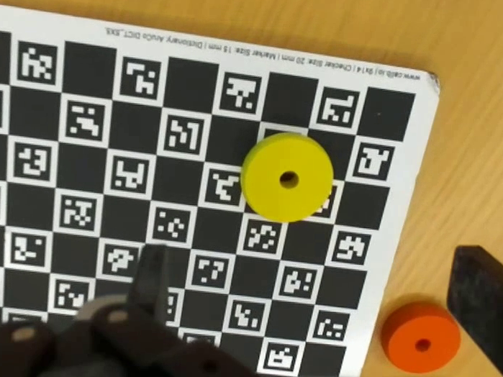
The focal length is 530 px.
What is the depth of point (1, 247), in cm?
22.6
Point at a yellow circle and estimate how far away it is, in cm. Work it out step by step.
Location: (287, 170)
Edges: (241, 177), (332, 177)
Apparent span = 332 - 241 = 91 px
True span ≈ 3.6 cm
Distance from the camera = focal length * true span / apparent span = 530 * 3.6 / 91 = 21.0 cm
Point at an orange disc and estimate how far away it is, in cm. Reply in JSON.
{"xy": [422, 339], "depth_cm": 25.9}
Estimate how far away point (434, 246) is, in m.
0.24
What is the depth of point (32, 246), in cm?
22.6
